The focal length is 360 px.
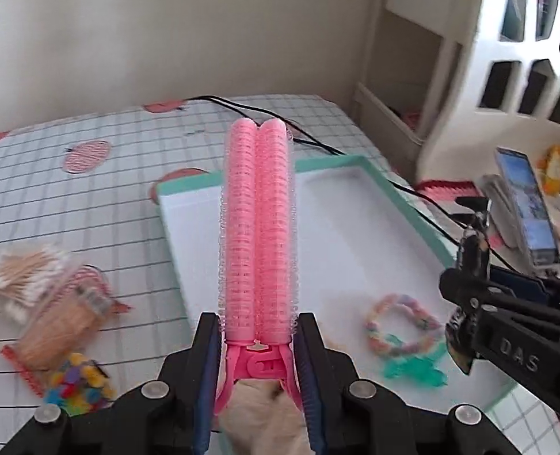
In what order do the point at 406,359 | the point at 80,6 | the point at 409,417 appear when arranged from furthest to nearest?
the point at 80,6
the point at 406,359
the point at 409,417

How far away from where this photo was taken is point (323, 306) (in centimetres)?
27.5

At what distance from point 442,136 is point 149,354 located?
37.6cm

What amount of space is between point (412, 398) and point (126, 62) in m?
0.55

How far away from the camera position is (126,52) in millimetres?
444

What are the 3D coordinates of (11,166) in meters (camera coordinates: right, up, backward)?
(-0.346, 0.082, -0.358)

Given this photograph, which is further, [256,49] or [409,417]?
[256,49]

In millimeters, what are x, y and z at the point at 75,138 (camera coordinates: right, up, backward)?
(-272, 122, -407)

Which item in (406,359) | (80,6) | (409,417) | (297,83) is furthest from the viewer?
(297,83)

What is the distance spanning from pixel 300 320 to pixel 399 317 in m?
0.19

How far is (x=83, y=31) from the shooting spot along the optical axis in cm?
40.3

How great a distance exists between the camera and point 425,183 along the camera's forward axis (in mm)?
410

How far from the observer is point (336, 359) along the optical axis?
3.66 inches

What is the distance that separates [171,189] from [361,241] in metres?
0.18

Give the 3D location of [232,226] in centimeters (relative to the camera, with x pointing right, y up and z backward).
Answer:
(-1.7, 0.0, -12.2)

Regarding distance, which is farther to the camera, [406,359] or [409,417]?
[406,359]

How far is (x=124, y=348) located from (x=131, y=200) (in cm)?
16.5

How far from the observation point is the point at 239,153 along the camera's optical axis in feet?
0.44

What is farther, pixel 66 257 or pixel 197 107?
pixel 197 107

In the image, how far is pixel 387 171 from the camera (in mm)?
426

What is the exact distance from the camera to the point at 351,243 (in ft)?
1.06

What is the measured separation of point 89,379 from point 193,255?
0.14 metres

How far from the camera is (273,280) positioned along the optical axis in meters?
0.12
